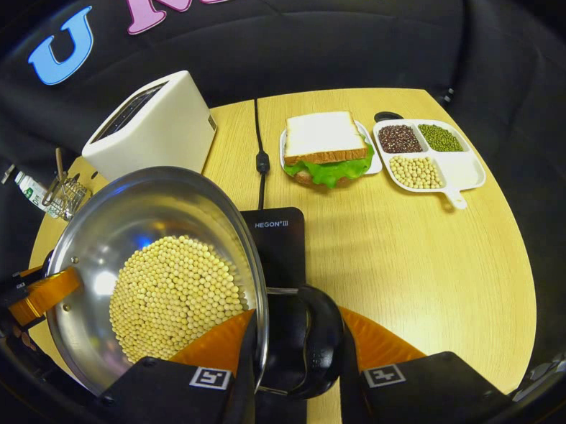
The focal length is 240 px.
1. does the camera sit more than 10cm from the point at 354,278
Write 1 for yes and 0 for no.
1
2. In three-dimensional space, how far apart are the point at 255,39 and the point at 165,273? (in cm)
That's roughly 58.7cm.
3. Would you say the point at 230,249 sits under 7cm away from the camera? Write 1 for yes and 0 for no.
0
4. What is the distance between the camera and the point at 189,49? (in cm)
It's about 41.2cm away.
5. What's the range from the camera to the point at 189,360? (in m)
Estimated at 0.071m.
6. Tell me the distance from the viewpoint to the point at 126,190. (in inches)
Roughly 7.5in.
